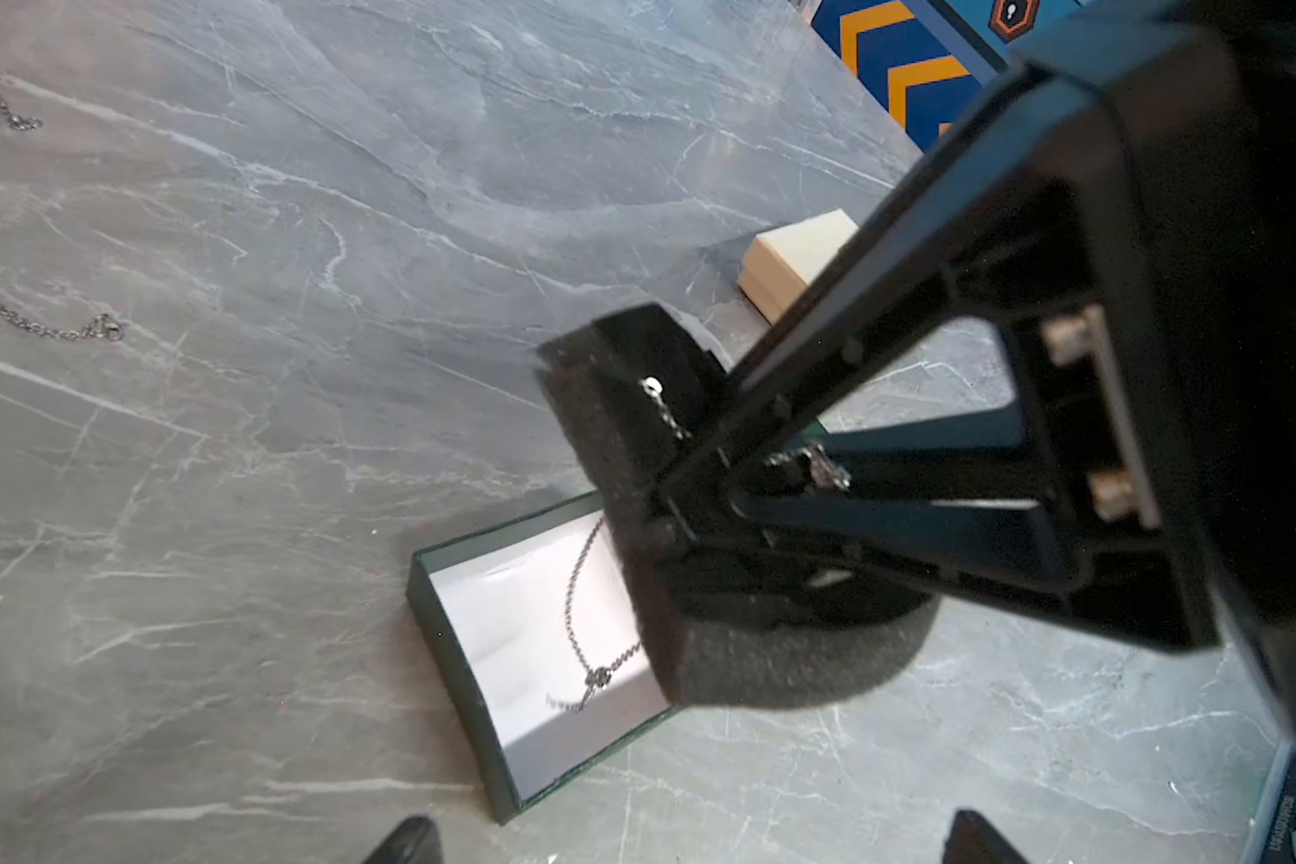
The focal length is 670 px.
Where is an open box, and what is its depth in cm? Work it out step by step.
Location: (491, 613)
Endpoints: (494, 526), (585, 769)
Apparent size = √((585 − 494)² + (769 − 526)²) = 259 px
Physical size ≈ 9.1 cm
Distance = focal length × physical size ÷ apparent size = 670 × 9.1 ÷ 259 = 23.5 cm
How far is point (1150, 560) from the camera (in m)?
0.083
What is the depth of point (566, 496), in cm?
28.6
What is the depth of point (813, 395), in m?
0.097
